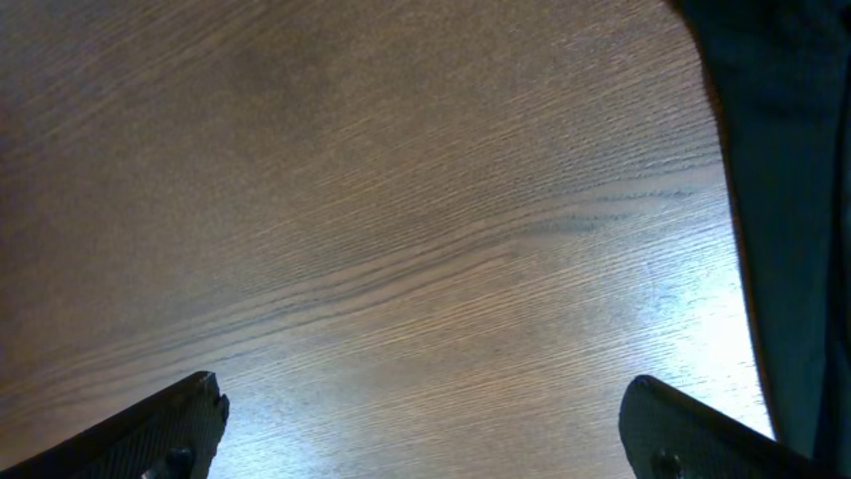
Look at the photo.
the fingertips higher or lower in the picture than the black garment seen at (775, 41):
Lower.
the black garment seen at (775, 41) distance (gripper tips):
9.0in.
